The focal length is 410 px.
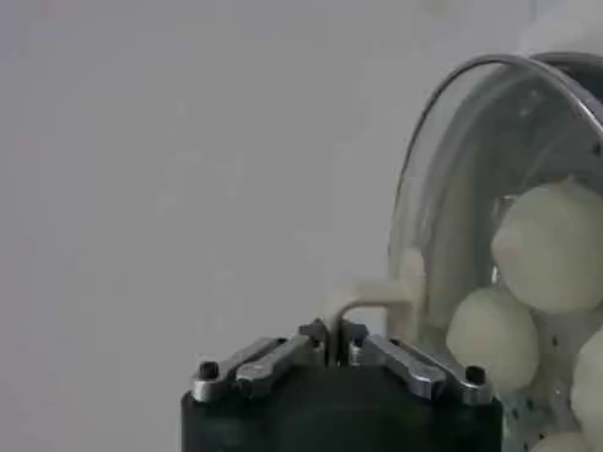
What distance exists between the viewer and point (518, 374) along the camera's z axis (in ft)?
0.870

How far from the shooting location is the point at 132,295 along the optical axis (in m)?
0.524

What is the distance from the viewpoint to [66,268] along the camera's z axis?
0.519 meters

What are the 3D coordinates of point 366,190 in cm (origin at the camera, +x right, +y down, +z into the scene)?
(8.4, -4.5, 52.1)

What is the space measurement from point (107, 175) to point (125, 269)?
0.399 ft

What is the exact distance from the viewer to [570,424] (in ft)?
0.783

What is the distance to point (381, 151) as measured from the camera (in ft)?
1.683

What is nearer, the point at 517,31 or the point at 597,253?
the point at 597,253

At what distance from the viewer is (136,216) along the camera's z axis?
51.6cm

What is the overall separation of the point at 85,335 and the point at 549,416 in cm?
51.5

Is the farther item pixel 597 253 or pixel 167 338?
pixel 167 338

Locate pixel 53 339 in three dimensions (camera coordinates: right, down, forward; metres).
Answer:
(-0.319, 0.146, 0.524)

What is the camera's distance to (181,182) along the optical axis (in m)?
0.512

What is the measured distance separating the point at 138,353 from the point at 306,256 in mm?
253

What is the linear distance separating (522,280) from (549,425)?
114mm

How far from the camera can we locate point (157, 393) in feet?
1.761

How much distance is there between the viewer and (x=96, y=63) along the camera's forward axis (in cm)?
49.9

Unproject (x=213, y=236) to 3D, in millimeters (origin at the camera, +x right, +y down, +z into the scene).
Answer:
(-112, 13, 519)

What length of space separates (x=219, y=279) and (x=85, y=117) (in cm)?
26.0

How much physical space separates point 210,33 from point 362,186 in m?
0.265

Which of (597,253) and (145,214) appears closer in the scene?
(597,253)
